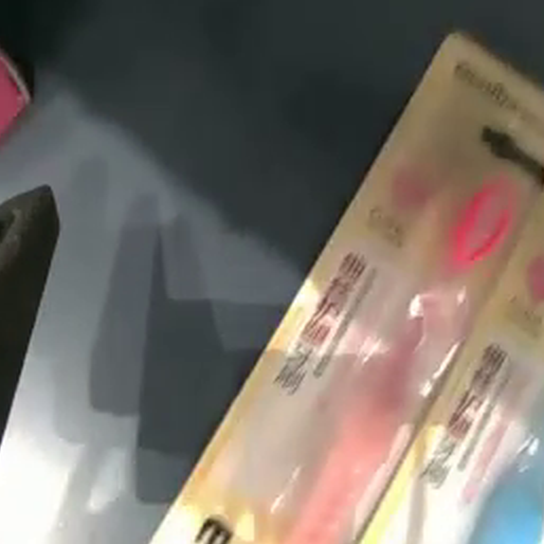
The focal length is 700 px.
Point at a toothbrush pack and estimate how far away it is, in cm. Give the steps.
Location: (274, 506)
Edge pixels: (288, 310), (429, 393)
Apparent span = √((429 − 288)² + (393 − 310)²) = 164 px
Actual span ≈ 4.5 cm
Depth = focal length × actual span ÷ apparent span = 700 × 4.5 ÷ 164 = 19.2 cm
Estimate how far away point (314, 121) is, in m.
0.205
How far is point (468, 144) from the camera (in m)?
0.211
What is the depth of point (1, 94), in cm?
17.2
